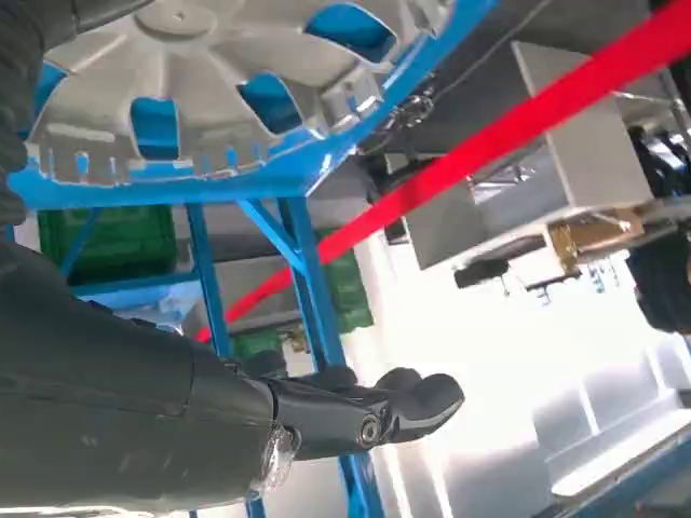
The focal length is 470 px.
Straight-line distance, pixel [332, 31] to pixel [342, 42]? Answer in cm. 1.5 centimeters
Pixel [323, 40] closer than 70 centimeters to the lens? yes
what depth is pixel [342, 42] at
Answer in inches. 14.7 inches
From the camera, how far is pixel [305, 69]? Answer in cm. 39.3 centimeters
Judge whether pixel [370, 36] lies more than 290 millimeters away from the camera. yes
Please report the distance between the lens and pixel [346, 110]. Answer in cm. 41.0 centimeters
